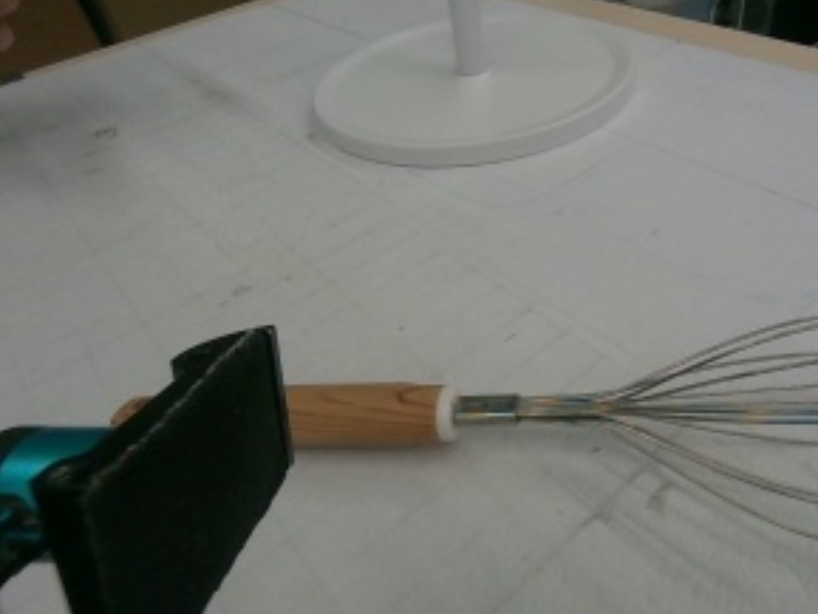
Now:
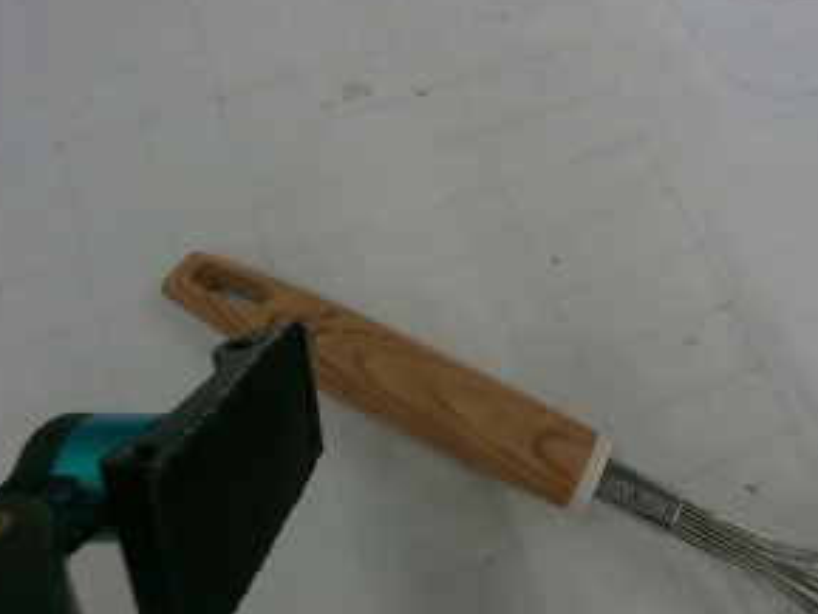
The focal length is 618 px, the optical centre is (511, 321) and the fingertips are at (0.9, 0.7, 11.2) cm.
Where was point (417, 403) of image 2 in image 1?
[310, 409]
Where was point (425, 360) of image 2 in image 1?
[314, 387]
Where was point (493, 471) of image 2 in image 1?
[379, 437]
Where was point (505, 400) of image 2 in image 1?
[373, 386]
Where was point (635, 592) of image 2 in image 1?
[525, 495]
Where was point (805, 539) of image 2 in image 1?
[621, 384]
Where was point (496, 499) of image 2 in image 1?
[398, 475]
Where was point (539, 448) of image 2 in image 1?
[402, 398]
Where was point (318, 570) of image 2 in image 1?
[263, 575]
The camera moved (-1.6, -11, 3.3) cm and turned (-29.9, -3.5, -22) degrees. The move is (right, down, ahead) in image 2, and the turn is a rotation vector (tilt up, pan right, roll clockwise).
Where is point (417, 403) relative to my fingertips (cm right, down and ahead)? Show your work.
Same point in image 1: (310, 409)
Lens distortion: small
With the camera's turn undone = (310, 409) rotated by (29.9, 3.5, 22) degrees = (380, -1)
Disparity in y = -1 - 403 = -404 px
Pixels from centre = -1 - 321 = -322 px
Depth = (focal length * move down - pixels from centre * move ahead) / disparity = (618 * (-11) - (-322) * 3.3) / (-404) = (-6798 - (-1062.6)) / (-404) = -5735.4 / (-404) = 14.2 cm
Right of the camera = (x - centre x) * depth / focal length = (417 - 511) * 14.2 / 618 = -2.2 cm
Down from the camera = (y - centre y) * depth / focal length = (403 - 321) * 14.2 / 618 = 1.9 cm
From the fingertips = (right, down, depth) - fingertips = (-2.2, 1.9, 14.2) - (0.9, 0.7, 11.2) = (-3.1, 1.2, 3.0) cm
Would the fingertips close on that exact spot? no
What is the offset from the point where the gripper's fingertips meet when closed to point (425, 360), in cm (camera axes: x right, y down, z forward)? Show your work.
Same point in image 1: (314, 387)
Lens distortion: small
With the camera's turn undone = (314, 387) rotated by (29.9, 3.5, 22) degrees = (389, -25)
Disparity in y = -25 - 360 = -385 px
Pixels from centre = -25 - 321 = -346 px
Depth = (focal length * move down - pixels from centre * move ahead) / disparity = (618 * (-11) - (-346) * 3.3) / (-385) = (-6798 - (-1141.8)) / (-385) = -5656.2 / (-385) = 14.7 cm
Right of the camera = (x - centre x) * depth / focal length = (425 - 511) * 14.7 / 618 = -2.0 cm
Down from the camera = (y - centre y) * depth / focal length = (360 - 321) * 14.7 / 618 = 0.9 cm
From the fingertips = (right, down, depth) - fingertips = (-2.0, 0.9, 14.7) - (0.9, 0.7, 11.2) = (-2.9, 0.2, 3.5) cm
Would the fingertips close on that exact spot? no
